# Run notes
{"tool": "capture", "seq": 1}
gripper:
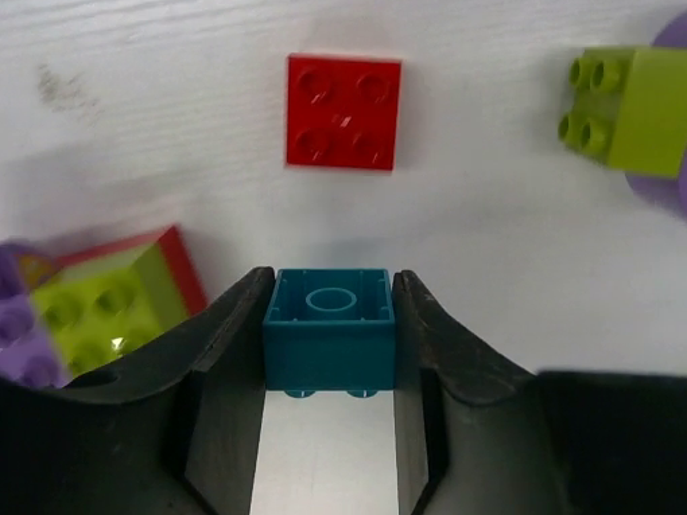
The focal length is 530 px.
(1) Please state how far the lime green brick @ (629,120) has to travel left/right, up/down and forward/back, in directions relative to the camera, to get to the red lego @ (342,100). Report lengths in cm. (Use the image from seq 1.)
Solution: 7.2 to the left, then 0.7 up, then 1.2 forward
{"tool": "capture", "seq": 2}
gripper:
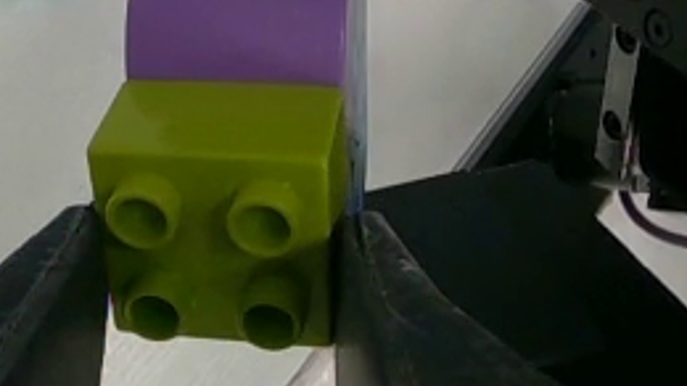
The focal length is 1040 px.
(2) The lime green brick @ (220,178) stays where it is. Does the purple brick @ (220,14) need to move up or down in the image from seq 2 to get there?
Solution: down
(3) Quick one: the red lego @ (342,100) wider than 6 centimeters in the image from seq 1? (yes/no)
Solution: No.
